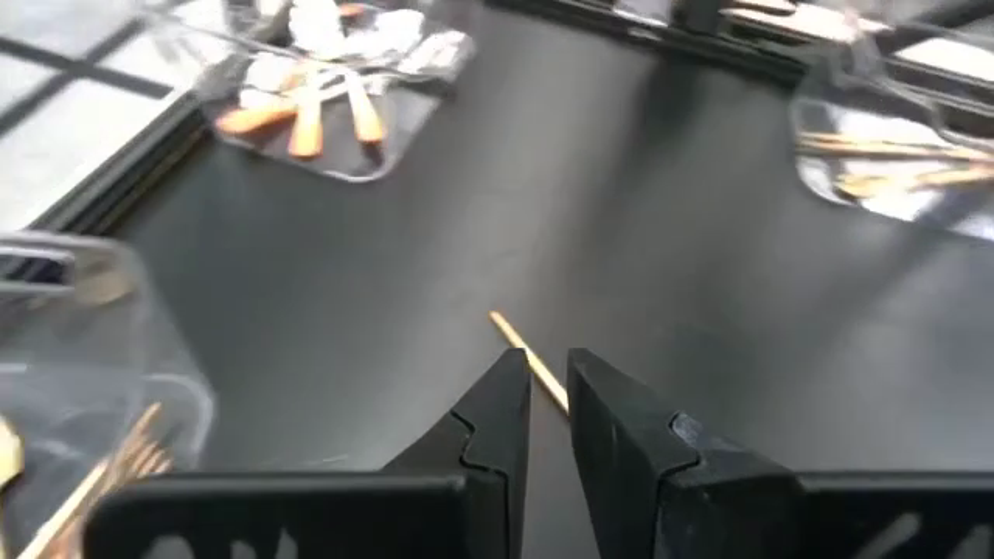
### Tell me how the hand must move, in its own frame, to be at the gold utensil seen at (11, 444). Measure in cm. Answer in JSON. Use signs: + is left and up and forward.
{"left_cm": 25.2, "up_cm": -10.3, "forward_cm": 10.6}

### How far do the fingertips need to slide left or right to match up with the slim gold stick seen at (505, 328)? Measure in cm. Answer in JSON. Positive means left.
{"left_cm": 0.9}

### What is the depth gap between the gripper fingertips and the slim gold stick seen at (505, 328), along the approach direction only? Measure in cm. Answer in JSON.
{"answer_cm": 19.2}

